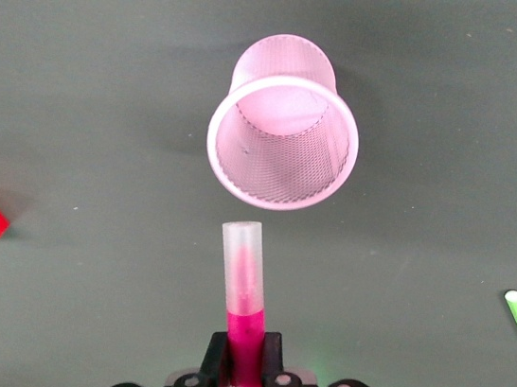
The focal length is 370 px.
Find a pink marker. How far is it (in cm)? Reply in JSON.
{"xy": [241, 236], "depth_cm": 14.1}
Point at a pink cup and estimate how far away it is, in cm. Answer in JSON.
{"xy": [283, 134], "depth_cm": 31.3}
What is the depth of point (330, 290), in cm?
46.0
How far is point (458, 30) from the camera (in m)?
0.258
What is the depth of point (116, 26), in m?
0.264
